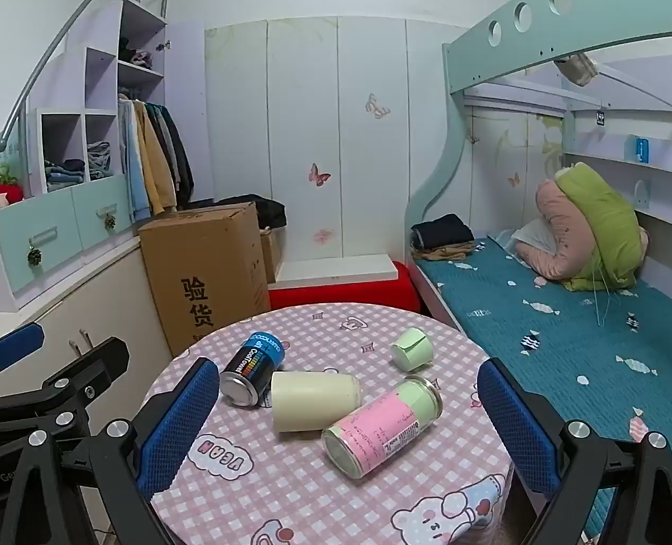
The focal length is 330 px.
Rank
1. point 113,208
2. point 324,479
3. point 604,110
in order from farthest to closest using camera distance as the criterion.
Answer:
point 604,110, point 113,208, point 324,479

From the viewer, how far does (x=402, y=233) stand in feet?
6.411

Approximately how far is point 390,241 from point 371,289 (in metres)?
0.459

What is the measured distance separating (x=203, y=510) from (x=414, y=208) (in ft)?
6.020

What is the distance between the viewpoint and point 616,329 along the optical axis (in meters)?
0.896

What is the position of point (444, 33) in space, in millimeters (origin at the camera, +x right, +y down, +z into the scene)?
(636, -1434, 1488)

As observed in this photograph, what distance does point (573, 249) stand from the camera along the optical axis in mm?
1205

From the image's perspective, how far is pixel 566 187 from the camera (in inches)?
51.23

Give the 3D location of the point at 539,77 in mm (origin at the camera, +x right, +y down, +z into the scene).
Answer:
(1311, -1270, 1529)

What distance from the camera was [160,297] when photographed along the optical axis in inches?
49.59

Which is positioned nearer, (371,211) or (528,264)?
(528,264)

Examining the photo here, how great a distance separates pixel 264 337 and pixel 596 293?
4.835 feet

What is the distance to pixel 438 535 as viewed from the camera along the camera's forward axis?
230 millimetres

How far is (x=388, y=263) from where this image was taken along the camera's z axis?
182.2 centimetres

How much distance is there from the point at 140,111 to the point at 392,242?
1.590 metres

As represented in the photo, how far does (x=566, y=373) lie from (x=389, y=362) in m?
0.669

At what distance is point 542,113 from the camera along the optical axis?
1.636 m

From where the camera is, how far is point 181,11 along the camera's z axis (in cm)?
135.1

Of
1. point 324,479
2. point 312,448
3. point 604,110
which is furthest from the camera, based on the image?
point 604,110

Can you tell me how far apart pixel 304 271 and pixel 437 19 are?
1.743 meters

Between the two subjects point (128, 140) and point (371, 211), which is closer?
point (128, 140)

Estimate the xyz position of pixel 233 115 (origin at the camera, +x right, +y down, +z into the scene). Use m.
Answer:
(-0.596, -0.897, 1.652)
